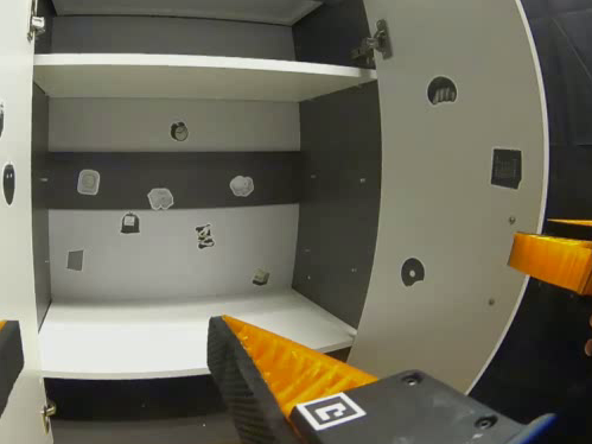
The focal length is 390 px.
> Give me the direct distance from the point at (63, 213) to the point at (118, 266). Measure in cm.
4.9 cm
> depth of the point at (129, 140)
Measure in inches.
7.7 in
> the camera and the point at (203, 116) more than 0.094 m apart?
Yes
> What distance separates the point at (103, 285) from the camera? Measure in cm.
20.9 cm
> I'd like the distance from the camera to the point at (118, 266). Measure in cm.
21.0 cm
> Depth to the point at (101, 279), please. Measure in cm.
20.7 cm
